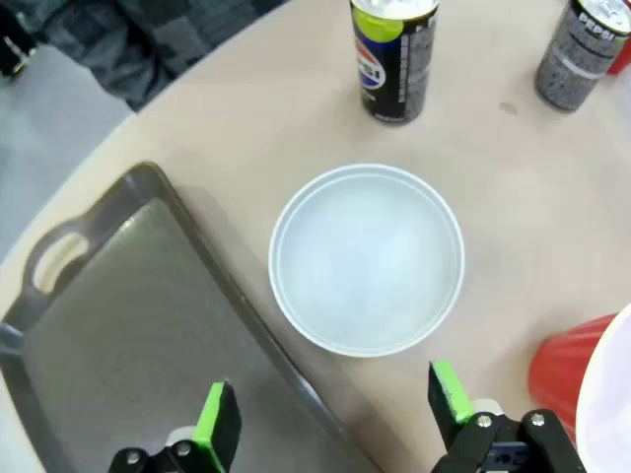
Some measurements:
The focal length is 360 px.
closer: the spot at x=503, y=272 or the spot at x=520, y=66: the spot at x=503, y=272
measured distance the spot at x=199, y=143 to the spot at x=114, y=390: 20.7 centimetres
depth excess of the spot at x=199, y=143 over the spot at x=478, y=380: 4.9 centimetres
depth reading for the spot at x=489, y=56: 27.9 centimetres
